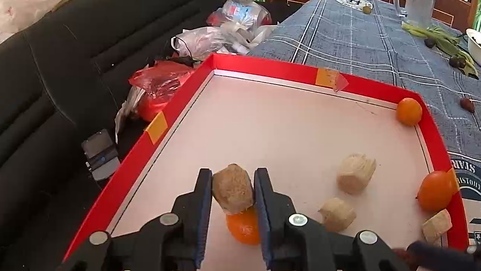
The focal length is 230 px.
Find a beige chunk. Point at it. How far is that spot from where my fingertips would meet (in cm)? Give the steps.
Where the fingertips would meet: at (230, 178), depth ≈ 13.1 cm
Beige chunk: at (232, 190), depth ≈ 11.0 cm
Ahead = object depth - fingertip depth = 11.0 - 13.1 = -2.1 cm
Right of the fingertips ≈ 0.1 cm
Down from the fingertips ≈ 0.0 cm
Total distance = sqrt(ahead^2 + right^2 + down^2) = sqrt((-2.1)^2 + 0.1^2 + 0.0^2) = 2.1 cm
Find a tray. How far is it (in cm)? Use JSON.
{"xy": [253, 113], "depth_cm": 22.6}
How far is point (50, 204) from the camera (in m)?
0.514
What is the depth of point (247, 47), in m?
0.835
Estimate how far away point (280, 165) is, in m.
0.179
